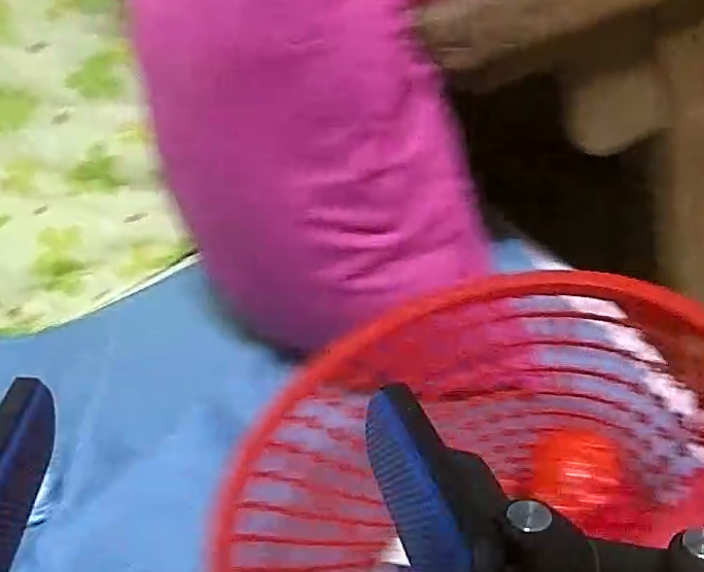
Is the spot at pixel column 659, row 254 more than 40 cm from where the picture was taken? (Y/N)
Y
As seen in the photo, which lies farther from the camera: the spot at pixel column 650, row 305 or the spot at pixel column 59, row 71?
the spot at pixel column 59, row 71
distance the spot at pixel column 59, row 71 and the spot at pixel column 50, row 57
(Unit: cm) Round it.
3 cm
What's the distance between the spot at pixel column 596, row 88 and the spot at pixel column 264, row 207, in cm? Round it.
27 cm
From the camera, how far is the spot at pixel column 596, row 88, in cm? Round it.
45 cm
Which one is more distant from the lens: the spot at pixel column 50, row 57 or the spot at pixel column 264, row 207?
the spot at pixel column 50, row 57
